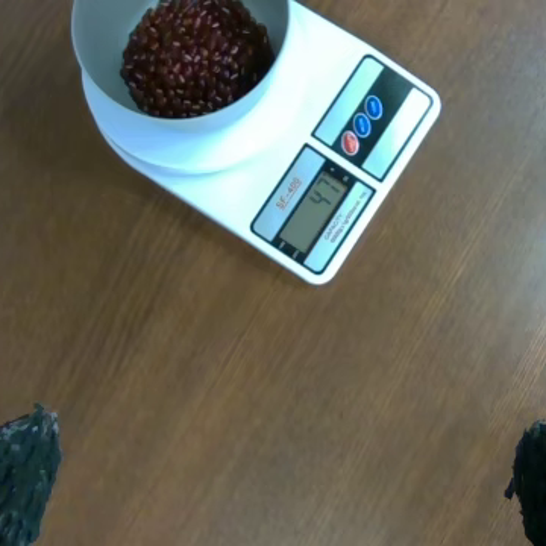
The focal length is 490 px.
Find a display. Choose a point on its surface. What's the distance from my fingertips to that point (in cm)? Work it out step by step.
Where the fingertips would meet: at (290, 448), depth ≈ 9.5 cm
Display: at (310, 219), depth ≈ 31.8 cm
Ahead = object depth - fingertip depth = 31.8 - 9.5 = 22.3 cm
Right of the fingertips ≈ 1.0 cm
Down from the fingertips ≈ -6.9 cm
Distance = sqrt(ahead^2 + right^2 + down^2) = sqrt(22.3^2 + 1.0^2 + (-6.9)^2) = 23.4 cm
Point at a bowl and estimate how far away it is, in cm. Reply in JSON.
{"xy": [100, 38], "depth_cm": 28.3}
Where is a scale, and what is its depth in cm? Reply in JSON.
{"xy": [288, 175], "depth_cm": 31.8}
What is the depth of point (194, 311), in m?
0.333
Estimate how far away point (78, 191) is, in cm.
34.6
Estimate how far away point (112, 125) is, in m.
0.307
